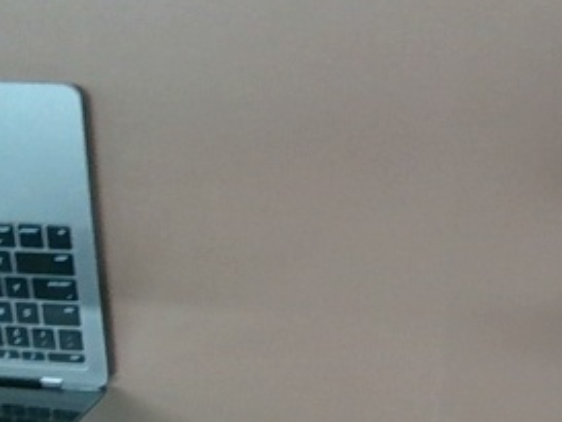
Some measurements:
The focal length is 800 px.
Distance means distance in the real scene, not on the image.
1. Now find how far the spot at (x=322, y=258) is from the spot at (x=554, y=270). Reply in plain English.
The vector from the spot at (x=554, y=270) to the spot at (x=322, y=258) has a length of 15.2 cm.
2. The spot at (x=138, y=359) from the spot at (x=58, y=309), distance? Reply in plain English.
The 3D distance between the spot at (x=138, y=359) and the spot at (x=58, y=309) comes to 6.3 cm.
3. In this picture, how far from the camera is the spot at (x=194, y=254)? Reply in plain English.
The image puts the spot at (x=194, y=254) at a depth of 54.7 cm.
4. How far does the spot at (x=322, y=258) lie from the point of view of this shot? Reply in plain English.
In this image, the depth of the spot at (x=322, y=258) is roughly 52.8 cm.
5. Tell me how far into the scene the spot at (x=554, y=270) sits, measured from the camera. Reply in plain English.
The depth at the spot at (x=554, y=270) is 49.5 cm.
